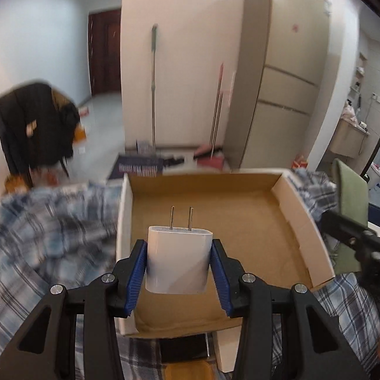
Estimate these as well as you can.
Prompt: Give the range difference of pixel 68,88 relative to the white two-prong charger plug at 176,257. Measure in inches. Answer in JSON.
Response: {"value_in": 81.9}

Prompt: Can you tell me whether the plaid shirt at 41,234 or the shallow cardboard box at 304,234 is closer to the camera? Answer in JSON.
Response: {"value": "plaid shirt"}

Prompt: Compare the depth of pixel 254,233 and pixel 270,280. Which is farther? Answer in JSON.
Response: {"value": "pixel 254,233"}

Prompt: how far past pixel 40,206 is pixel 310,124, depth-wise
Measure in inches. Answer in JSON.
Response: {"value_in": 44.8}

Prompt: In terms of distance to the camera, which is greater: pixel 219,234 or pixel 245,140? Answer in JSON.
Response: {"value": "pixel 245,140"}

